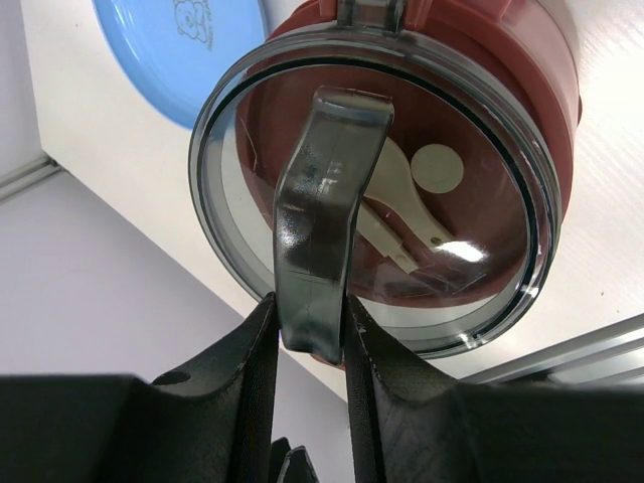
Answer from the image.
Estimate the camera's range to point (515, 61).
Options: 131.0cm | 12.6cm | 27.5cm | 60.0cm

12.6cm

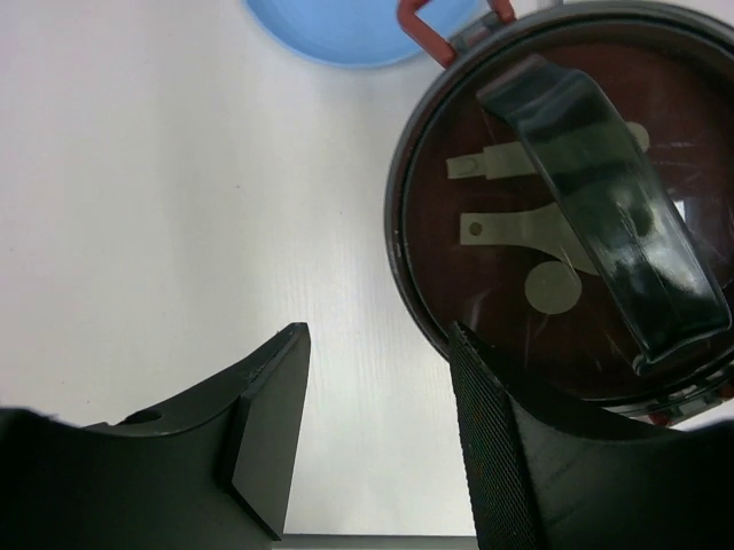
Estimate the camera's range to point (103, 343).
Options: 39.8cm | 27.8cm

39.8cm

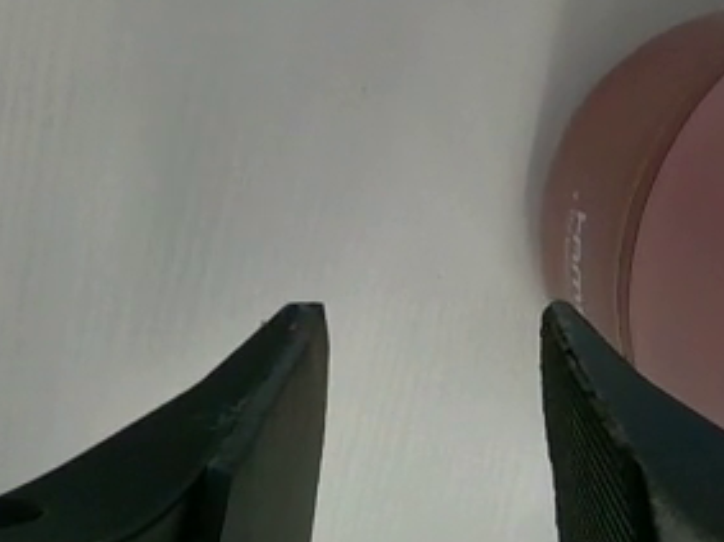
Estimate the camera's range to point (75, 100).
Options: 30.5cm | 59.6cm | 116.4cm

30.5cm

